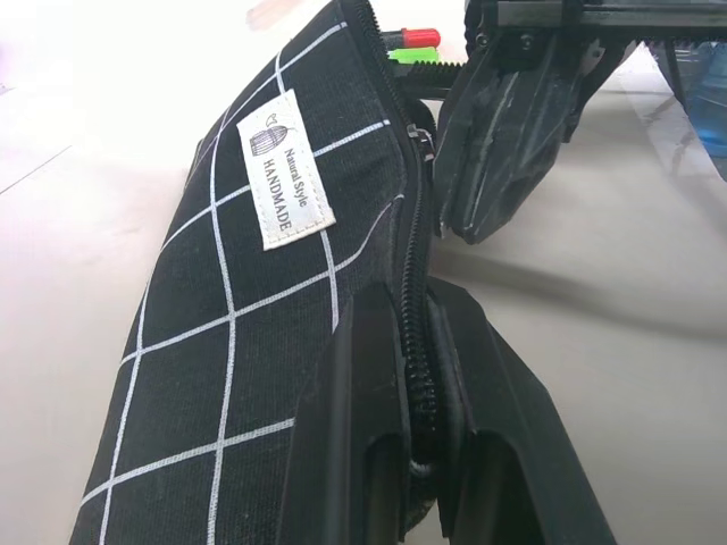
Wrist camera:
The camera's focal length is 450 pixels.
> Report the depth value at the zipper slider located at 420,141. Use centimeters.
12.1 centimeters
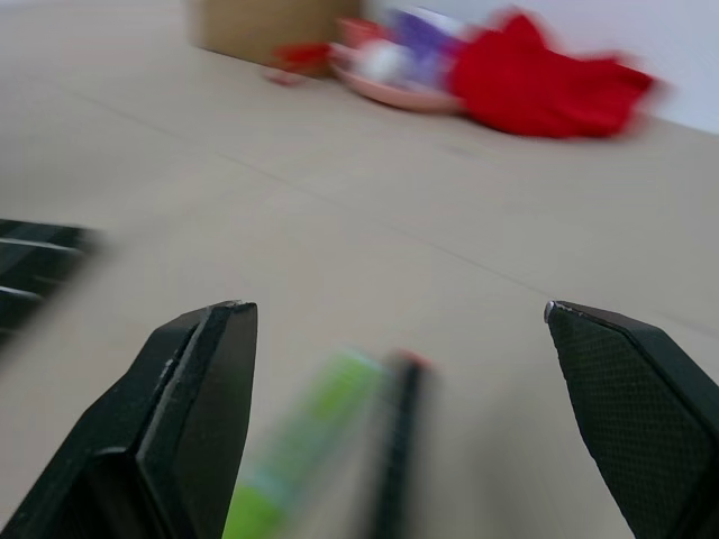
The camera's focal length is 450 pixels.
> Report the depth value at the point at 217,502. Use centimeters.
7.0 centimeters
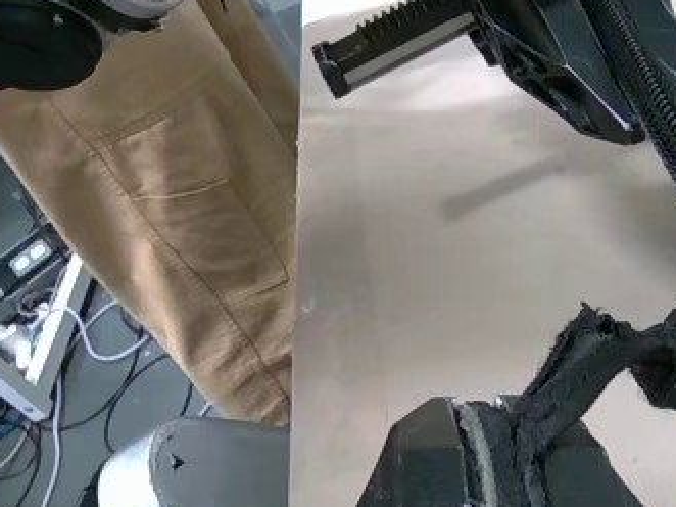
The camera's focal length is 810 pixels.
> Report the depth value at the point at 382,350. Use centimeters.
26.6 centimeters
